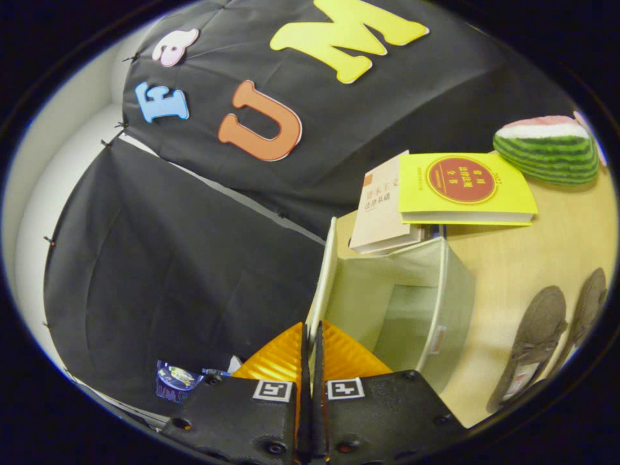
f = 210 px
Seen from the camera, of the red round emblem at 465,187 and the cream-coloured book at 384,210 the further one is the cream-coloured book.
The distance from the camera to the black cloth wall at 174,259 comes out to 35 inches.
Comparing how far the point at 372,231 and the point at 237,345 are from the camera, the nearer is the point at 372,231.
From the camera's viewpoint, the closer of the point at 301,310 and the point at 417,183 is the point at 417,183.
